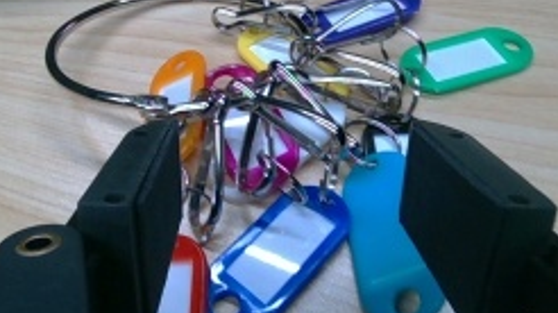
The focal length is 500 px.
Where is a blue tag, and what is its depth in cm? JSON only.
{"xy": [266, 268], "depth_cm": 12.4}
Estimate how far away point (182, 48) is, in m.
0.184
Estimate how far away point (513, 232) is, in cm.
7.0
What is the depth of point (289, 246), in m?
0.127
